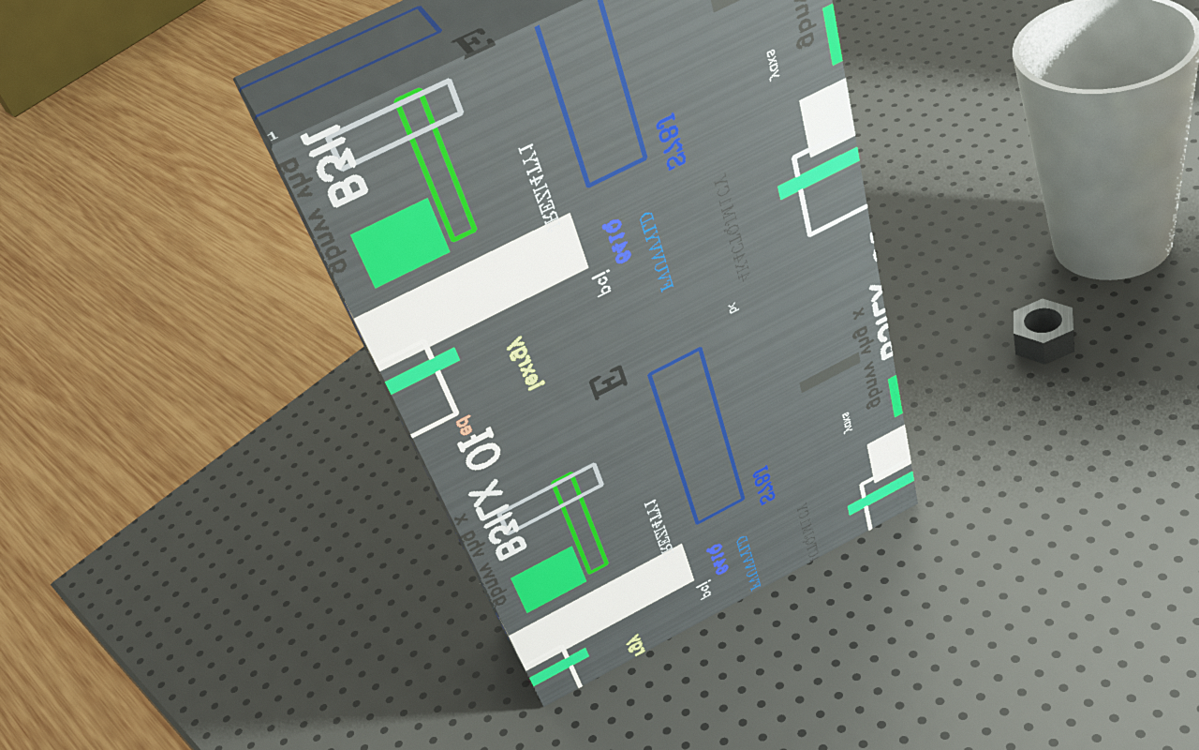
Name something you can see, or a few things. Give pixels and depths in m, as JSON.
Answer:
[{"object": "cup", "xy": [1112, 132], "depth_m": 0.628}, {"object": "box", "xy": [606, 295], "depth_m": 0.497}]

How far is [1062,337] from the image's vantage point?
660 mm

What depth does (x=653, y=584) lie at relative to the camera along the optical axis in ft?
1.92

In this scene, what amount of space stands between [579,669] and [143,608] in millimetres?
233

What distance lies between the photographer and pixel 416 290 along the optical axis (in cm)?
46.5

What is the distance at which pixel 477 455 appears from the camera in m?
0.51

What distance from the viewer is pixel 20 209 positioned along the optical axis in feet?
9.17

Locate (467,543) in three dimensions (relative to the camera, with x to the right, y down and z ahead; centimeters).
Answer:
(-4.7, 6.0, 53.3)

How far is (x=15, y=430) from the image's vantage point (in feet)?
7.50

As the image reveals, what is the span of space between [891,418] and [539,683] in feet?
0.58

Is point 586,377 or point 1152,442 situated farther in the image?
point 1152,442

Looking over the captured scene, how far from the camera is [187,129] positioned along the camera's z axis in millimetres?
2854

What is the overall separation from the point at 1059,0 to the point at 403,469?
1.568 feet

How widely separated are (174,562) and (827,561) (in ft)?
1.04

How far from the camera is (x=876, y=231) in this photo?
2.509ft

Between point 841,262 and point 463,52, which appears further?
point 841,262

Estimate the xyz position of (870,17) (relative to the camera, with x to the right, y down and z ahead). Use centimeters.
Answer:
(16.7, -22.0, 91.5)

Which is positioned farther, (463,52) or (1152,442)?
(1152,442)
